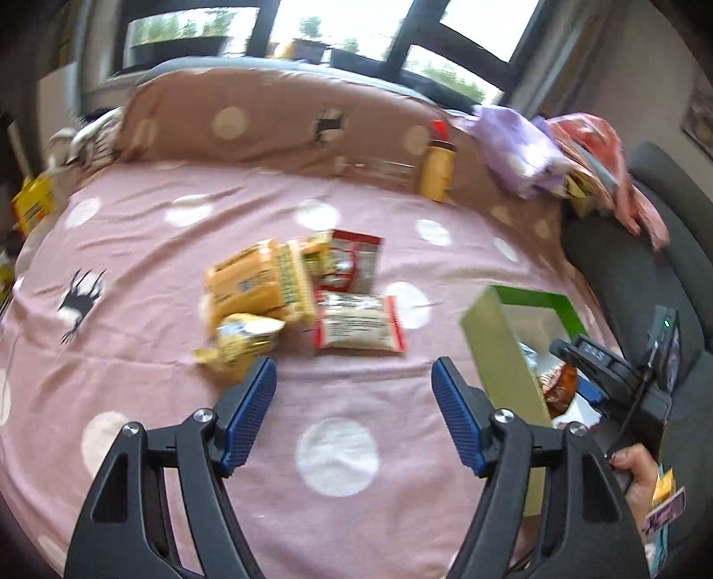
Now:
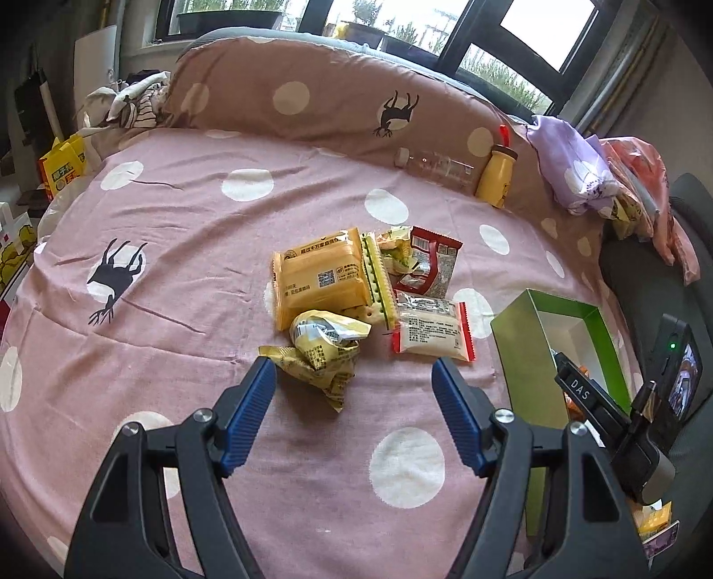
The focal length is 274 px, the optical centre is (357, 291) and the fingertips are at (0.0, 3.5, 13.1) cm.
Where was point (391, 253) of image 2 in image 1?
[315, 257]
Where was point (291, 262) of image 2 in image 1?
[219, 274]
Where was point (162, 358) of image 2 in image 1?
[119, 367]
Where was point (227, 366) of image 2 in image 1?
[170, 369]
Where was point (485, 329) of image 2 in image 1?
[419, 320]
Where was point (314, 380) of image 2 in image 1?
[232, 373]
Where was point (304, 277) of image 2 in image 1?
[229, 286]
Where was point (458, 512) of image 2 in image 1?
[398, 502]
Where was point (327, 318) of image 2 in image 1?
[243, 319]
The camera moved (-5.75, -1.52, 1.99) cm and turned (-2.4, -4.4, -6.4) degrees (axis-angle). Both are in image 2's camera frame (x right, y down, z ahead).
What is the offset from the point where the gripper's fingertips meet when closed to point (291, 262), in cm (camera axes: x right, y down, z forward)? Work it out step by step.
Match in image 1: (219, 274)
Lens distortion: too large to triangulate
Depth ~ 24.1 cm
Right of the camera ~ -5.9 cm
Down from the camera ~ -2.7 cm
Offset = (right, down, depth) - fingertips = (-5.9, -2.7, 24.1) - (0.0, 3.5, 13.1) = (-5.9, -6.2, 11.0) cm
Between the fingers? no
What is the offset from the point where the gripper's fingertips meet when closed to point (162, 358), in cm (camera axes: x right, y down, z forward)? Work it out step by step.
Match in image 1: (119, 367)
Lens distortion: too large to triangulate
Depth ~ 17.4 cm
Right of the camera ~ -15.6 cm
Down from the camera ~ 5.4 cm
Offset = (right, down, depth) - fingertips = (-15.6, 5.4, 17.4) - (0.0, 3.5, 13.1) = (-15.6, 1.9, 4.3) cm
Between the fingers? no
